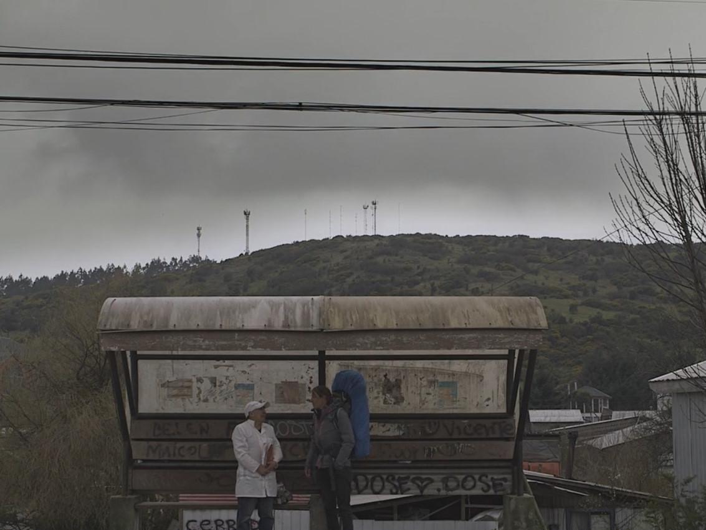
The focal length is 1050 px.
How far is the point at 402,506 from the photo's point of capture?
2792 cm

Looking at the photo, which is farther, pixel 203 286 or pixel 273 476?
pixel 203 286

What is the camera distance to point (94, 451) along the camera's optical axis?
96.9 ft

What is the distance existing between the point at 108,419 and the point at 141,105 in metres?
18.6

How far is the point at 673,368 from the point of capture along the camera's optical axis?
3222 centimetres

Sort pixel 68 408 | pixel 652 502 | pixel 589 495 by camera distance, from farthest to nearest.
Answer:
pixel 68 408 > pixel 589 495 > pixel 652 502

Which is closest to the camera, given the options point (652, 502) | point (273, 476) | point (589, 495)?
point (273, 476)

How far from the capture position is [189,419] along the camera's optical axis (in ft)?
40.3

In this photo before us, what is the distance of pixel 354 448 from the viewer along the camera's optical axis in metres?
11.1

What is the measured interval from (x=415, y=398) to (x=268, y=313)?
2.37 m

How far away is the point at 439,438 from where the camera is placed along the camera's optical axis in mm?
12219

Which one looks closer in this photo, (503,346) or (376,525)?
(503,346)

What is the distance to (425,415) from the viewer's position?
1235 cm

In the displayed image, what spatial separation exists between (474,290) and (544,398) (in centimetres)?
848

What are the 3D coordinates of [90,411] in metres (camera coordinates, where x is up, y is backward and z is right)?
(-4.22, -30.22, -7.58)

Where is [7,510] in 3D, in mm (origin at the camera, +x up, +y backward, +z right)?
(-6795, -29000, -9566)

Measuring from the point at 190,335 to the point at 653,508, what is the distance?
706 cm

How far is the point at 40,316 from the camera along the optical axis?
4184 cm

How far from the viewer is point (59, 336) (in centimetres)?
3331

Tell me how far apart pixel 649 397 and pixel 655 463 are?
99.0 ft

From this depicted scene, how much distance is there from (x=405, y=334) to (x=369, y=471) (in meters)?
1.89

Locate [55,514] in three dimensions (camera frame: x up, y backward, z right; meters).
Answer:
(-6.89, -28.98, -8.23)

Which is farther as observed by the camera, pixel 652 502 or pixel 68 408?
pixel 68 408
